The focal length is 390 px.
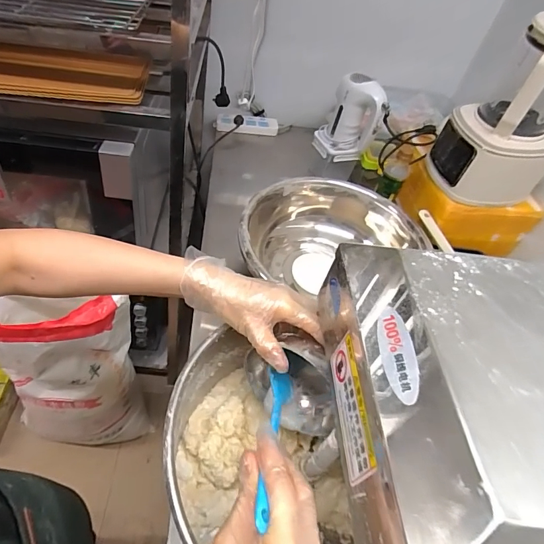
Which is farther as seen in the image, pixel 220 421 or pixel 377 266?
pixel 220 421

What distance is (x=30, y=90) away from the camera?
0.61m

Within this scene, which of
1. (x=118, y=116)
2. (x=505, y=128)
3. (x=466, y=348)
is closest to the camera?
(x=466, y=348)

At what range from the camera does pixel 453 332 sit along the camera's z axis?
10.87 inches

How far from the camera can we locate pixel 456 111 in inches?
34.81

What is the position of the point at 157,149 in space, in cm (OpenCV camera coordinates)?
(-40.2, -42.8, 126.1)

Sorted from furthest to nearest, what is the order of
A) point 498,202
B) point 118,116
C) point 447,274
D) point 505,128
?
point 498,202, point 505,128, point 118,116, point 447,274

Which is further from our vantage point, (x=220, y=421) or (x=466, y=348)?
(x=220, y=421)

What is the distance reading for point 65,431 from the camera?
43.85 inches

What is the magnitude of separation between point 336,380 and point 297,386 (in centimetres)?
13.8

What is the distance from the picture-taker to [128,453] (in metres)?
1.32

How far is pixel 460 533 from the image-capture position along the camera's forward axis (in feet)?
0.71

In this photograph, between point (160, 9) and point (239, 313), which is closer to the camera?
point (239, 313)

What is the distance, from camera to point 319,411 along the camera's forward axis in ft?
1.48

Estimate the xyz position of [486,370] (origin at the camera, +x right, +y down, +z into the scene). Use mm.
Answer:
(123, 56, 263)

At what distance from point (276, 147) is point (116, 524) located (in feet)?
4.05

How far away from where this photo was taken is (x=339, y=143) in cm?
105.5

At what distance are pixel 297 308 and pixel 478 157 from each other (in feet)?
2.10

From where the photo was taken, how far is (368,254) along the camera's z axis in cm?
33.1

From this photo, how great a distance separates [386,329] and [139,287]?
25.0 centimetres

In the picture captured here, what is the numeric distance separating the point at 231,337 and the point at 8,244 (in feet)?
0.88

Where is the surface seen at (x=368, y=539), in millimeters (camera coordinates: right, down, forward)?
(54, 160, 270)

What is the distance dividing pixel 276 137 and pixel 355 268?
3.420 ft
